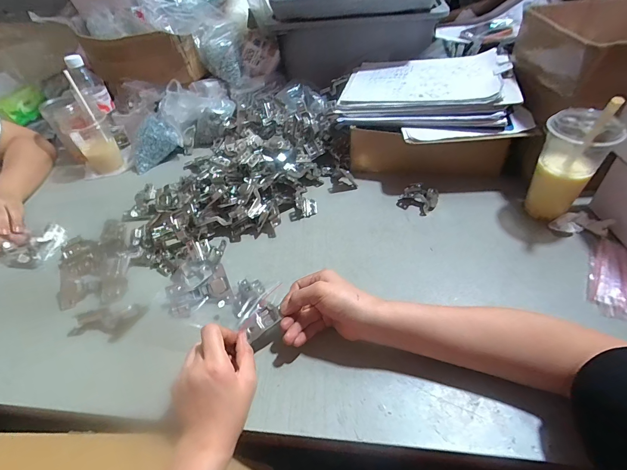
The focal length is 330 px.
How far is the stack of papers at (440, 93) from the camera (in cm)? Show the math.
Edges: (339, 96), (523, 96)
Physical size ≈ 36.8 cm
Apparent size = 523 - 339 = 184 px
Distance from the camera = focal length · physical size / apparent size = 330 · 36.8 / 184 = 66.0 cm
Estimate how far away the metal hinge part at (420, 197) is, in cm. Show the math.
Edges: (400, 194), (435, 208)
Physical size ≈ 7.0 cm
Apparent size = √((435 - 400)² + (208 - 194)²) = 38 px
Distance from the camera = focal length · physical size / apparent size = 330 · 7.0 / 38 = 60.8 cm
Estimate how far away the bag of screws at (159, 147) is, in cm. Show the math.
Edges: (133, 165), (176, 130)
Physical size ≈ 13.3 cm
Apparent size = √((176 - 133)² + (165 - 130)²) = 55 px
Distance from the camera = focal length · physical size / apparent size = 330 · 13.3 / 55 = 79.8 cm
